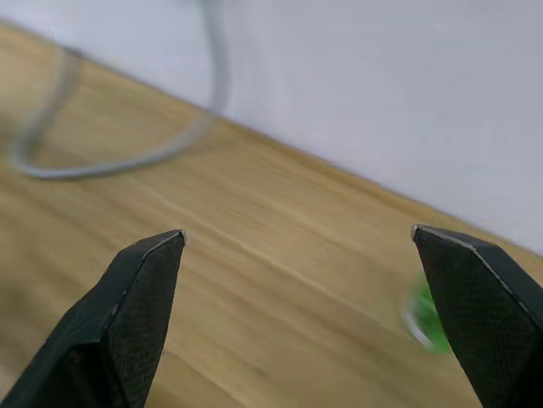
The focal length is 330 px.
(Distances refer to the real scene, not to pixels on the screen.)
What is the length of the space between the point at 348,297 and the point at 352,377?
1.88 inches

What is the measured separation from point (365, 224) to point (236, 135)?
0.431 feet

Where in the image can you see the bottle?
(424,319)

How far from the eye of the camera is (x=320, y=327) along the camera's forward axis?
0.20m

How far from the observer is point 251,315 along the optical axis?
0.680ft

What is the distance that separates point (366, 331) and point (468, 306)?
135 millimetres

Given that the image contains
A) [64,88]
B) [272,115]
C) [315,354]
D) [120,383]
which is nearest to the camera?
[120,383]

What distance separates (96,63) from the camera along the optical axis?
1.122 feet

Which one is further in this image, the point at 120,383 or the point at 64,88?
the point at 64,88

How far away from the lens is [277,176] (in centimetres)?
27.2

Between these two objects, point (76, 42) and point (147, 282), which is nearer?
point (147, 282)

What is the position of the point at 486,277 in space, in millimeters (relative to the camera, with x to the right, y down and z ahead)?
(46, 15, 70)

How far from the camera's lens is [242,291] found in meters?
0.22

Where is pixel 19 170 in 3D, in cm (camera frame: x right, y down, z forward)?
(-20.4, -2.9, 26.4)

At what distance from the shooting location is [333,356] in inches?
7.55

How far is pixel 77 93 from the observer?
1.039 ft

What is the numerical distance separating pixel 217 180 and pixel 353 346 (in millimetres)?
152

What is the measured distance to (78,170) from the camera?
0.26 m
